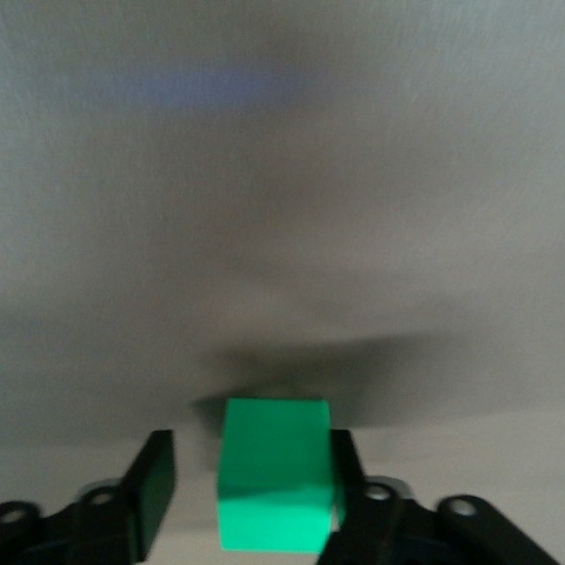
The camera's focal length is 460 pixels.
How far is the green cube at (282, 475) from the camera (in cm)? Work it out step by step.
True size: about 3.4 cm
Edges: (219, 473), (332, 477)
Size in the image = sqrt((332 - 219)^2 + (477 - 473)^2) = 113 px
Distance = focal length * true size / size in the image = 460 * 3.4 / 113 = 13.8 cm
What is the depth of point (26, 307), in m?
0.148
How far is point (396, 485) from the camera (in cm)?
12.3
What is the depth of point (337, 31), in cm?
10.6
